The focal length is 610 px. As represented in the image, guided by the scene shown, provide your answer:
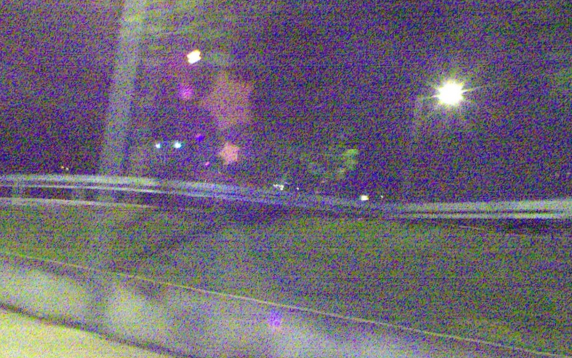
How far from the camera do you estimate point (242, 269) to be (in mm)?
9201

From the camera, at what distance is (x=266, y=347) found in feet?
24.6

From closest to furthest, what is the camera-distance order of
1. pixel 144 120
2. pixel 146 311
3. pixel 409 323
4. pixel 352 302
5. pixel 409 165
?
pixel 409 323, pixel 352 302, pixel 146 311, pixel 144 120, pixel 409 165

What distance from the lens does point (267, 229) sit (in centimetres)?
1145

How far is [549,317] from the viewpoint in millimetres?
6923

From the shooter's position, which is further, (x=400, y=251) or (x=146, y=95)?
(x=146, y=95)

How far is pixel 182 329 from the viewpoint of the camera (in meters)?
8.12

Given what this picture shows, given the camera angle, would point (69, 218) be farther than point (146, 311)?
Yes

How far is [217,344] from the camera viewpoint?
781cm

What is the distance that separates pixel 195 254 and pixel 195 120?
1451 centimetres

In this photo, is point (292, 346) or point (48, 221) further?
point (48, 221)

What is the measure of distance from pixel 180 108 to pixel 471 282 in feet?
23.6

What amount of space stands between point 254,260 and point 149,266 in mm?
1688

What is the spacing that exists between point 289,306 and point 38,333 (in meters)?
3.73

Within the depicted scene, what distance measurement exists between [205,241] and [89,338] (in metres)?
2.75

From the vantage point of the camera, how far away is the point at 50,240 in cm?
1100

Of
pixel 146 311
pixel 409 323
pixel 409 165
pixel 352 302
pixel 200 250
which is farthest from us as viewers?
pixel 409 165

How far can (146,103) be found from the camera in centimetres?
1180

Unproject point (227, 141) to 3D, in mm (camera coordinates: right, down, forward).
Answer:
(-4162, -2434, 42258)

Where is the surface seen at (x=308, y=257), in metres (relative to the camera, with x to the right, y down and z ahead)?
(0.34, 1.19, 9.52)

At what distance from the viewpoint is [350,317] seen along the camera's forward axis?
23.7ft

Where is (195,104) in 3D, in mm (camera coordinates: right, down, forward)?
(-1955, -1515, 13094)

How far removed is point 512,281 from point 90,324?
19.6 feet
